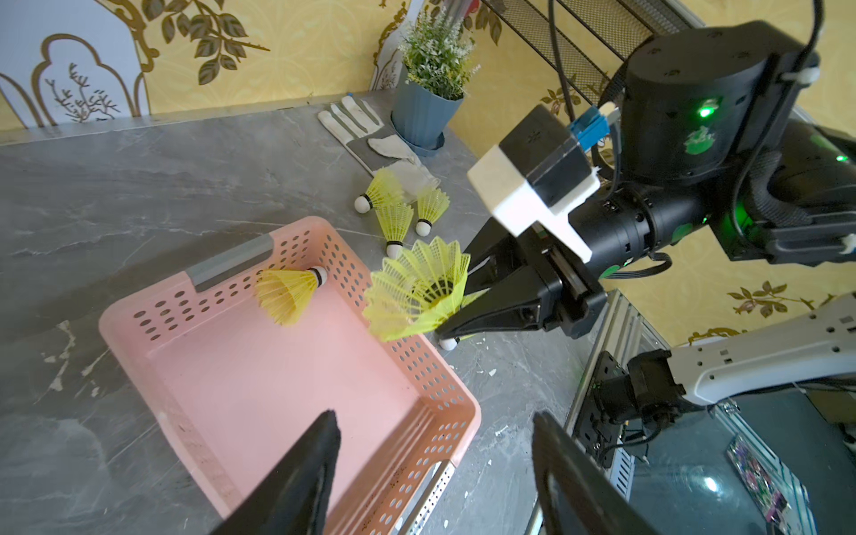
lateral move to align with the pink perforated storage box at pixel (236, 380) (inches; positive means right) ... -7.9
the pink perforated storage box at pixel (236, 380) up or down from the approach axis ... down
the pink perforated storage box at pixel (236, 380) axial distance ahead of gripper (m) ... 0.162
